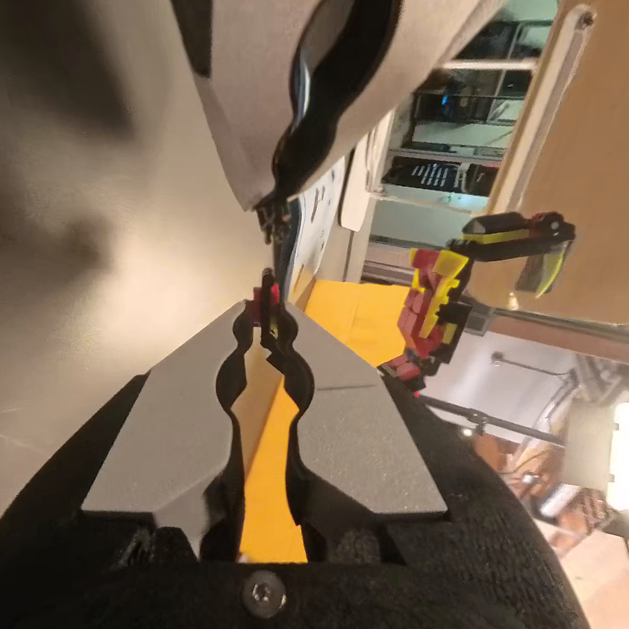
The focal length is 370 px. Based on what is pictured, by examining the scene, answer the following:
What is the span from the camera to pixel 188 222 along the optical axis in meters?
0.154

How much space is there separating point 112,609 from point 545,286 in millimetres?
175

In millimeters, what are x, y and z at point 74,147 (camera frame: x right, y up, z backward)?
(-67, 46, -96)

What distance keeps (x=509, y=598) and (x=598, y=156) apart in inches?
19.28

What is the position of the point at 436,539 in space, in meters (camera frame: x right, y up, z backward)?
(0.019, -0.037, -0.061)

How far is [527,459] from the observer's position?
17.305 feet

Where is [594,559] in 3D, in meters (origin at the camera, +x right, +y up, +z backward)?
(2.778, -2.513, -4.014)

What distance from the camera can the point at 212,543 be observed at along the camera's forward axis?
0.264 m

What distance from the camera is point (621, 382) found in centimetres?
333.2

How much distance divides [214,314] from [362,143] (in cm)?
29.9

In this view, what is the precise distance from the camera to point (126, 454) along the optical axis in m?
0.068

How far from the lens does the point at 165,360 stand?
0.314ft

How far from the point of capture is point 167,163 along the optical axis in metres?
0.133

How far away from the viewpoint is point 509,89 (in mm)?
5511

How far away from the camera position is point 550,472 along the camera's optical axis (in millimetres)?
4982

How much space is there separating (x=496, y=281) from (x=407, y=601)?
1.545ft

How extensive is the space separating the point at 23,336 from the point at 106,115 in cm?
6.8
